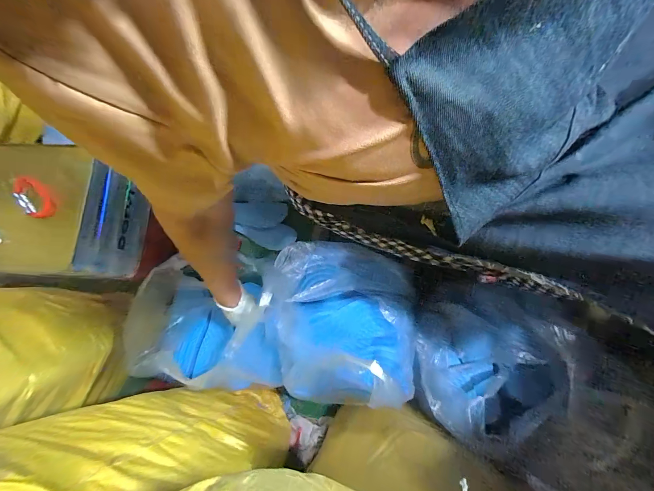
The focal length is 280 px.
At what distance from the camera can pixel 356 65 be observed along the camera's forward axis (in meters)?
0.14

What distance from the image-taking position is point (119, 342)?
65.6 cm

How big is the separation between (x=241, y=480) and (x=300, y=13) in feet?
1.46

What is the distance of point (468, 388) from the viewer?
0.55 meters

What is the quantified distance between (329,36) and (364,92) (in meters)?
0.03

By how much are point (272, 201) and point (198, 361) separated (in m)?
0.40

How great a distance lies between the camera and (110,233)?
1.727 ft

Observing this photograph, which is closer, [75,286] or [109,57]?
[109,57]

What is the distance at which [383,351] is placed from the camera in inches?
21.66

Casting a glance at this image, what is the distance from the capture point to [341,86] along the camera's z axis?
14.8 centimetres

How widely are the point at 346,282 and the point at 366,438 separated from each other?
293 mm

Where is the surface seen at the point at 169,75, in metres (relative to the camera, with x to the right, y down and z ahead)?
(-0.079, -0.085, 0.138)

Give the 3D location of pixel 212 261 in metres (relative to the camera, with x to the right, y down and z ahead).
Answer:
(-0.195, 0.028, 0.471)

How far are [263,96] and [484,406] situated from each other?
0.61m

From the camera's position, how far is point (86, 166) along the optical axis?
69.0cm

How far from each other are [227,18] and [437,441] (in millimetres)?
644

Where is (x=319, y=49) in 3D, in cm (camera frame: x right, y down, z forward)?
(-0.4, -9.6, 13.6)

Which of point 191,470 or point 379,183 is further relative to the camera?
point 191,470

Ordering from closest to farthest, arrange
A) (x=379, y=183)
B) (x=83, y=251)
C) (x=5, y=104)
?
1. (x=379, y=183)
2. (x=83, y=251)
3. (x=5, y=104)

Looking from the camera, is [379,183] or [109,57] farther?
[379,183]

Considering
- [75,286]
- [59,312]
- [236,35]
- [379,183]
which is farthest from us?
[75,286]

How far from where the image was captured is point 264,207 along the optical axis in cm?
64.3

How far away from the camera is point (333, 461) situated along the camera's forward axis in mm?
543
